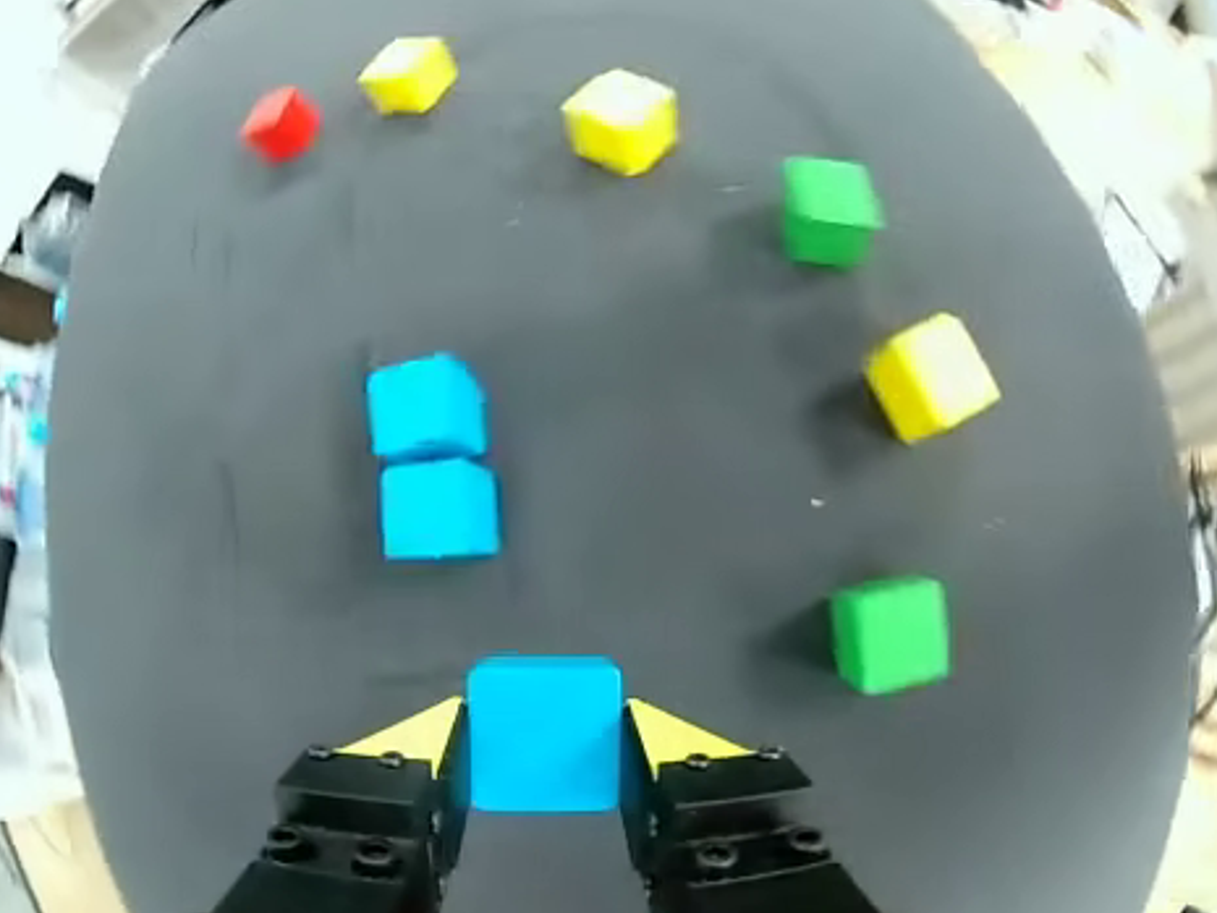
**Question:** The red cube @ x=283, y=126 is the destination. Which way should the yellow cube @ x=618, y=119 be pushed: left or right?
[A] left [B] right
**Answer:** A

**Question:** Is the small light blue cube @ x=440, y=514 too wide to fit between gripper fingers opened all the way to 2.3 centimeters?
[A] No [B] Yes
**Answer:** B

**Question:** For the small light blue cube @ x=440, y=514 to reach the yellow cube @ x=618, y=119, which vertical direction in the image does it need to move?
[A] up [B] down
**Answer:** A

